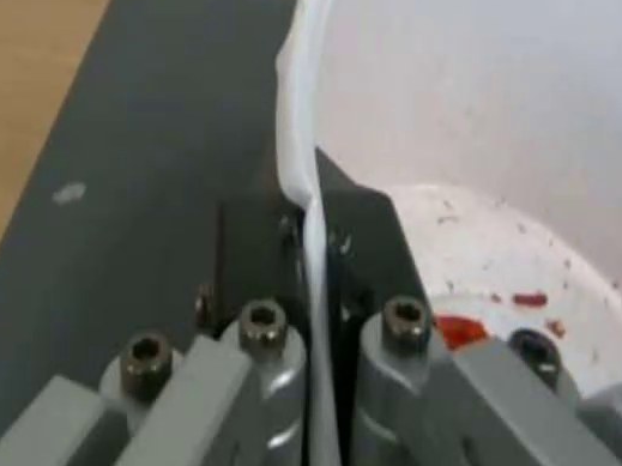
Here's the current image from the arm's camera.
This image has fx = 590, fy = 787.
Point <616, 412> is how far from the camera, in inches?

3.3

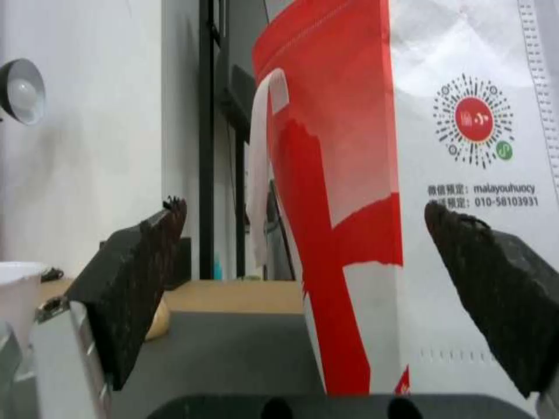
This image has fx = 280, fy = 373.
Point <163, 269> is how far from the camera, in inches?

4.0

